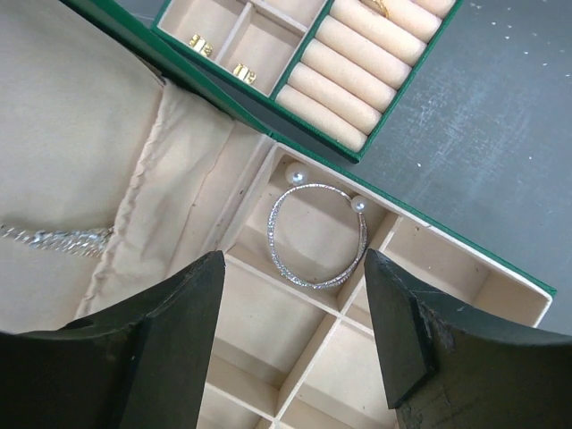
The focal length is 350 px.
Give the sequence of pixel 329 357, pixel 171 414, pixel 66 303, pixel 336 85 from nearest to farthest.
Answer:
pixel 171 414 → pixel 66 303 → pixel 336 85 → pixel 329 357

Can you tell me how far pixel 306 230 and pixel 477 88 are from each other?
14.7 cm

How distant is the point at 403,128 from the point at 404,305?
6.56 inches

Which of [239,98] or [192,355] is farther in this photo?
[239,98]

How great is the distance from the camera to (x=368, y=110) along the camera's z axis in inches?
8.49

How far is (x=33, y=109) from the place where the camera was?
9.5 centimetres

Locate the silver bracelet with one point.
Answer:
(317, 237)

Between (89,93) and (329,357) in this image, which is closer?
(89,93)

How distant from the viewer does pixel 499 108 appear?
22.9 cm

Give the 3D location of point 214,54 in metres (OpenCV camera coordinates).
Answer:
(-0.051, -0.108, 0.233)

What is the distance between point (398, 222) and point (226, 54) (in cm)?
15.2

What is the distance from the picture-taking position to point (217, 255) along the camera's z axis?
0.469 ft

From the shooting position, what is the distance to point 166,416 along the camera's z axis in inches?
3.40

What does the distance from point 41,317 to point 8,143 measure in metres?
0.08

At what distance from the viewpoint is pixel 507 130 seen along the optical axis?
0.23 m

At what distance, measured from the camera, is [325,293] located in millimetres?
233

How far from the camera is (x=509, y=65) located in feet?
0.74

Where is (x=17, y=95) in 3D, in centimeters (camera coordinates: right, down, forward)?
(-7.1, -3.1, 9.0)
